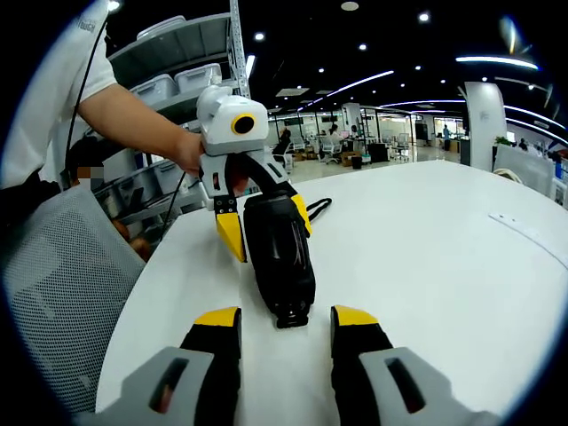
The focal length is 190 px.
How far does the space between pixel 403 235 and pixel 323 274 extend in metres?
0.122

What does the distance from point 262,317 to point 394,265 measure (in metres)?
0.136

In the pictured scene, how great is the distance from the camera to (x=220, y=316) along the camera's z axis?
3.54 inches

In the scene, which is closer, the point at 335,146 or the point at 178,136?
the point at 178,136

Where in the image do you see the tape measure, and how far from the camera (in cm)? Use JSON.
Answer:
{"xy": [280, 248], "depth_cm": 12.4}

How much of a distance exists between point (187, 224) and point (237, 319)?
358mm

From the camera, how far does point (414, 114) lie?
178.02 inches

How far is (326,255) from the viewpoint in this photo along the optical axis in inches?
8.10

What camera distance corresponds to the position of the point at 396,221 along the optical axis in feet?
0.798

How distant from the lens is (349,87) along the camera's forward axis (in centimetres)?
411.8

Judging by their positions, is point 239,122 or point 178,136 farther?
point 178,136

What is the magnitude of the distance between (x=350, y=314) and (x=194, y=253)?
241 millimetres

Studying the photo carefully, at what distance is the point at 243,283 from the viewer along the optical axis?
0.601 feet

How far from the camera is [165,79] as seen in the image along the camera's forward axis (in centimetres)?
70.4

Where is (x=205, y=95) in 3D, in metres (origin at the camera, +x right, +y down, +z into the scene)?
(-0.092, -0.141, 0.164)

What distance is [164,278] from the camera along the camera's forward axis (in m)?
0.205

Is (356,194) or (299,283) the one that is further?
(356,194)

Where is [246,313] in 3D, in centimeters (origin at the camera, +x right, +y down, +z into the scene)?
(-3.5, 8.1, 14.6)
